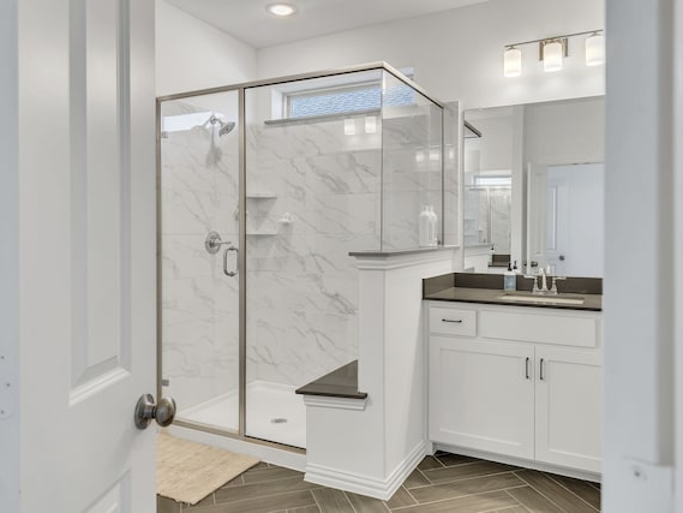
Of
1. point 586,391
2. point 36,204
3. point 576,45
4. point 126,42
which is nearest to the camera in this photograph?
point 36,204

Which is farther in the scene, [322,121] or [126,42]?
[322,121]

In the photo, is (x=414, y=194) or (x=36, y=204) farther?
(x=414, y=194)

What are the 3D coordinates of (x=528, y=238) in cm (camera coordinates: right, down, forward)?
(117, -11, 344)

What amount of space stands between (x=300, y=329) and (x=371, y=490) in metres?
1.56

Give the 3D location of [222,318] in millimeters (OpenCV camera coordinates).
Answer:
(-805, 423, 3669)

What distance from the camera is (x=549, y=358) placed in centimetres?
279

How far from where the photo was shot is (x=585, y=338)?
2.71 metres

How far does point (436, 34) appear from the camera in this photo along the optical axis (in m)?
3.69

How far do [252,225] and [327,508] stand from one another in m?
1.87

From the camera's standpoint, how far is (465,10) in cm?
358

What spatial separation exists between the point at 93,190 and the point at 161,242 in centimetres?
262

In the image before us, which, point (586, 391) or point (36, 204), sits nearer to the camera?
point (36, 204)

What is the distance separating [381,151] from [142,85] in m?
2.14

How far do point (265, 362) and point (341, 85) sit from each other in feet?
6.62

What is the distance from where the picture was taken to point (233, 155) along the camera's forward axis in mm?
3438

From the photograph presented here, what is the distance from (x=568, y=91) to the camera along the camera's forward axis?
331 cm

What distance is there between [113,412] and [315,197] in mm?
2967

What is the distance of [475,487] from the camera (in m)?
2.74

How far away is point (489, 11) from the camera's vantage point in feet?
11.5

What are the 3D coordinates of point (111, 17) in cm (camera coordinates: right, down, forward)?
(-41, -43, 96)

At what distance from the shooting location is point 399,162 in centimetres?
311

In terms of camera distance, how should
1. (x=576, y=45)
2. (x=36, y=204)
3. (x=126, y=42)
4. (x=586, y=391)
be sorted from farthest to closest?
1. (x=576, y=45)
2. (x=586, y=391)
3. (x=126, y=42)
4. (x=36, y=204)
